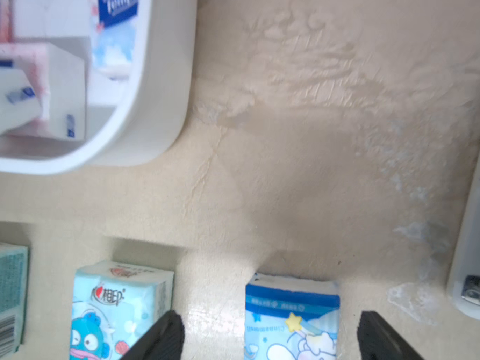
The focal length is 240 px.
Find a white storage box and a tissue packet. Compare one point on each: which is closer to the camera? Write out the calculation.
White storage box: pixel (135, 112), depth ~ 10.5 cm
Tissue packet: pixel (291, 319), depth ~ 12.7 cm
Compare the depths: 10.5 < 12.7
Closer: white storage box
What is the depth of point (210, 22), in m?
0.163
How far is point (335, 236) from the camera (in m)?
0.151
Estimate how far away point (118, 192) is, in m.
0.172
